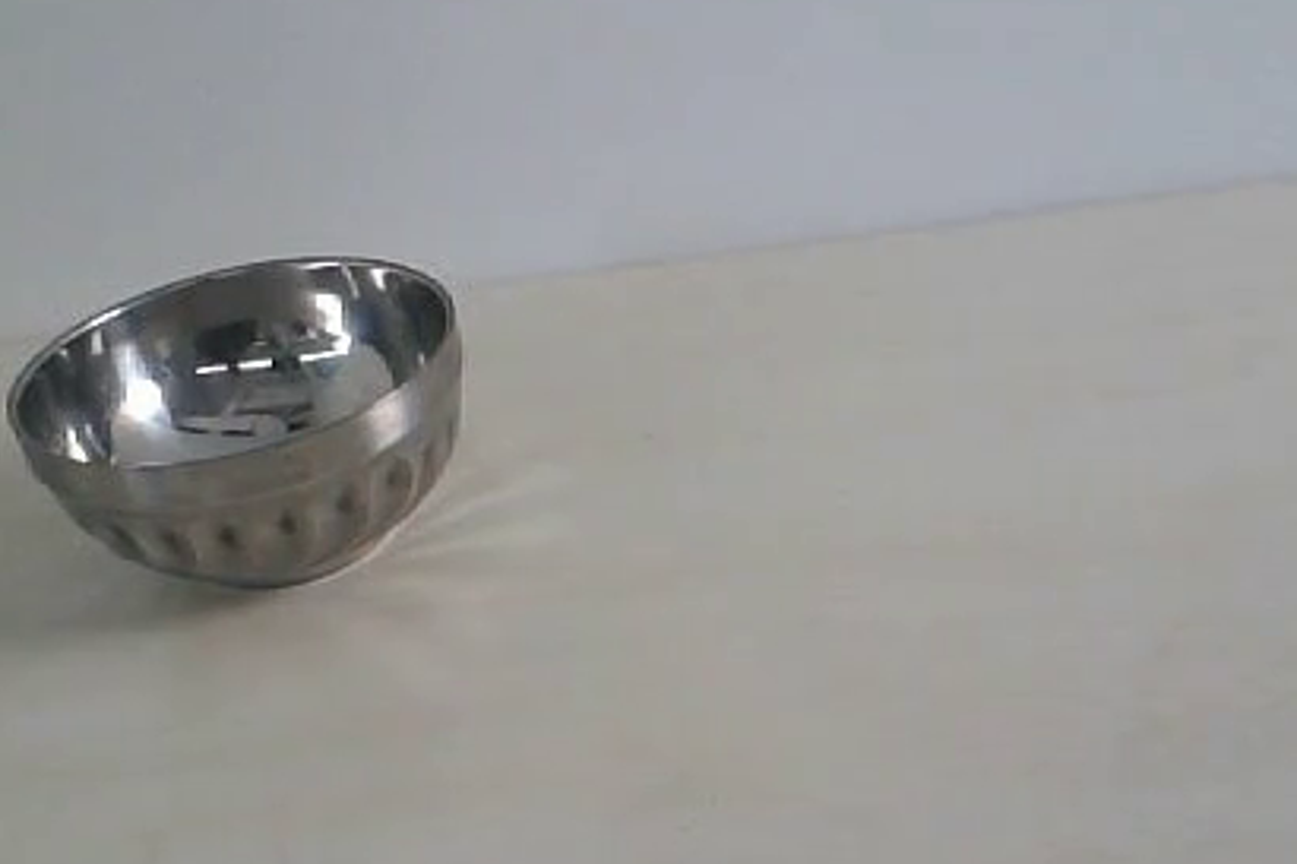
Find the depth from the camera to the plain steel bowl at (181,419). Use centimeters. Looks like 50.3 cm.
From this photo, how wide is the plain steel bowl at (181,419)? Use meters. 0.126 m wide.
